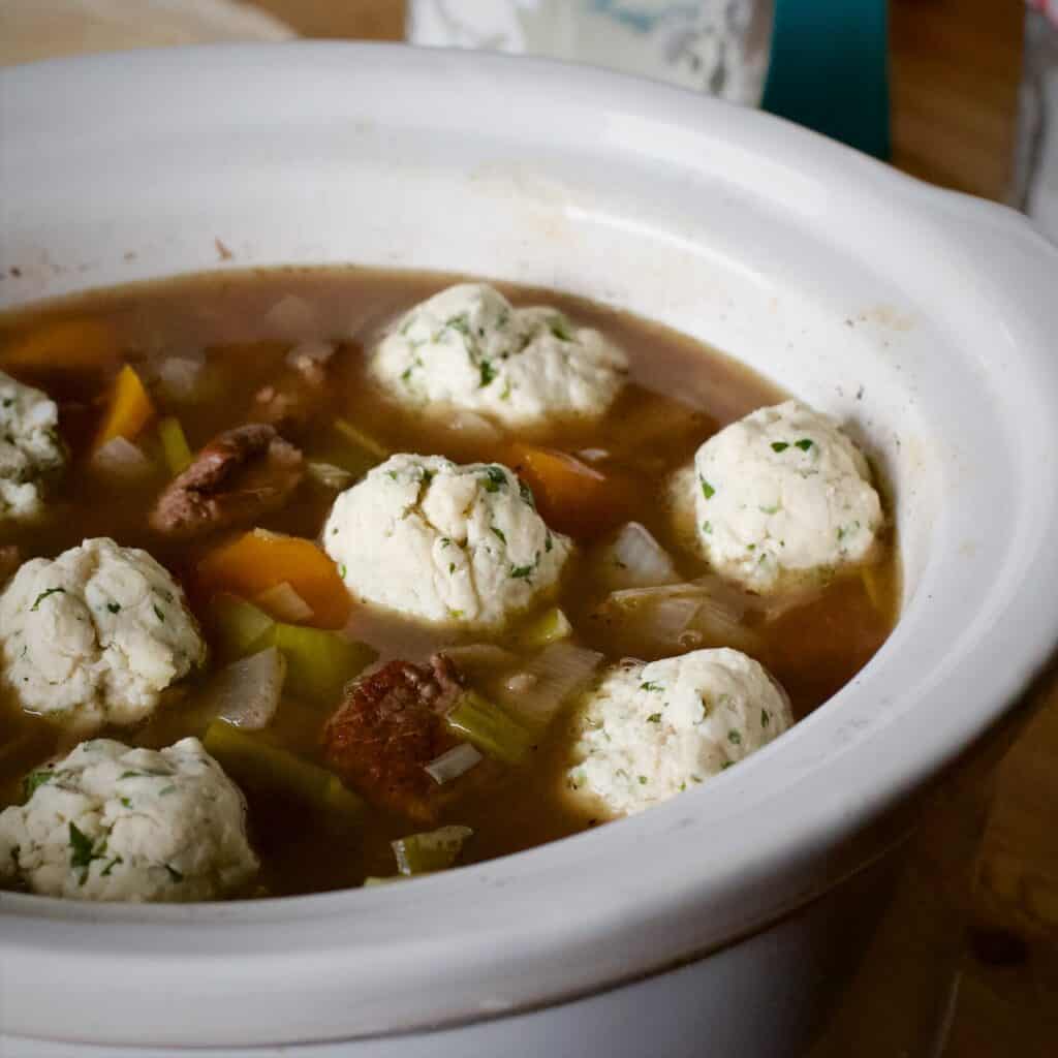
[INFO] estimated depth of the chopped white onion at (679, 617) (inches): 16.7
[INFO] depth to the celery piece at (278, 769) (inches): 15.5
[INFO] the point at (31, 756) distance from lens (inches): 15.6
[INFO] range to the dumpling with parsley flecks at (498, 360) (inches): 18.4
